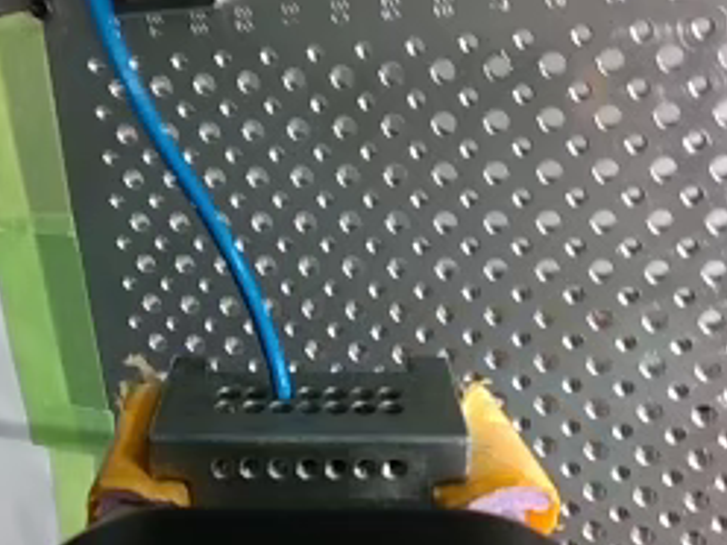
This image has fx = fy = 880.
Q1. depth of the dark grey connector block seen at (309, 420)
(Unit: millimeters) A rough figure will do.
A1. 120 mm

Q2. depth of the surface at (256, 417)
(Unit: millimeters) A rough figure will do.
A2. 120 mm

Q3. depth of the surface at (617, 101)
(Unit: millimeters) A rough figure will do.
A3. 333 mm

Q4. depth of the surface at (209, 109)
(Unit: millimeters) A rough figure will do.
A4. 371 mm

